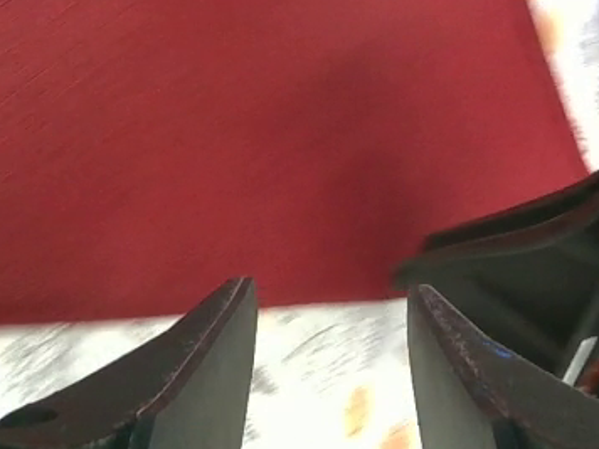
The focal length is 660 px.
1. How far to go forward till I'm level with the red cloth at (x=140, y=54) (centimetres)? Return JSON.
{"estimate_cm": 9.0}
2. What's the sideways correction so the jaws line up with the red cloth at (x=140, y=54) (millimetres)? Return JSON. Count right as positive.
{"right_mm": -61}
